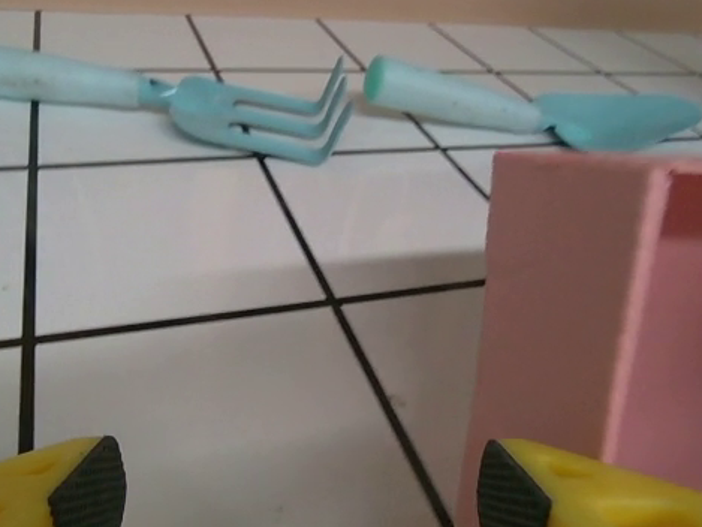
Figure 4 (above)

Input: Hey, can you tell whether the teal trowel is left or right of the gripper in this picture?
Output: Right
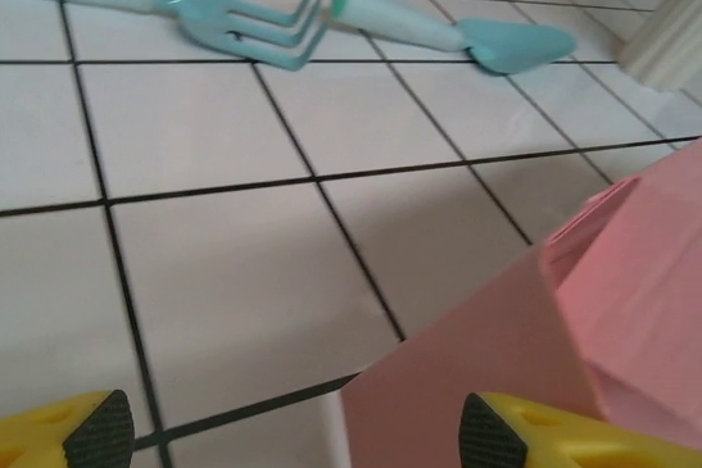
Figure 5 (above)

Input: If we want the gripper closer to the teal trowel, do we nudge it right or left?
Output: Right
